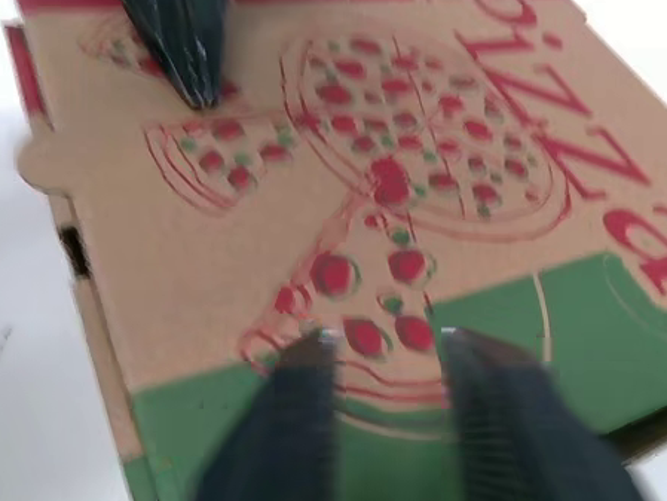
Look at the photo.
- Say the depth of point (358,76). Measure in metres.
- Close to 0.191 metres.
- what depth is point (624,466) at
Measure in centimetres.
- Around 6.5 centimetres.
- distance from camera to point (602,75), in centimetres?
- It's 22.7 centimetres away.
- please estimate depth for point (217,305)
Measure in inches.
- Its depth is about 5.2 inches.
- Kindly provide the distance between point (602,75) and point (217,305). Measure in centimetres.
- My estimate is 18.0 centimetres.
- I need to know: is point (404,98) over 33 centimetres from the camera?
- No
